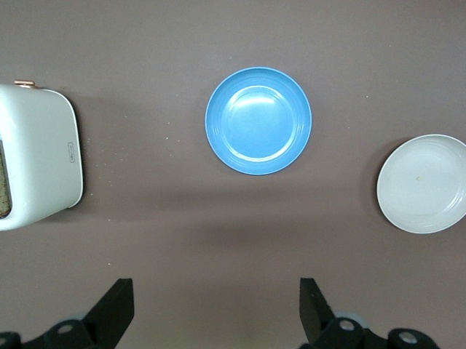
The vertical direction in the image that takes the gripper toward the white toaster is up.
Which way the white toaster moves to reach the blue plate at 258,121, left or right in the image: right.
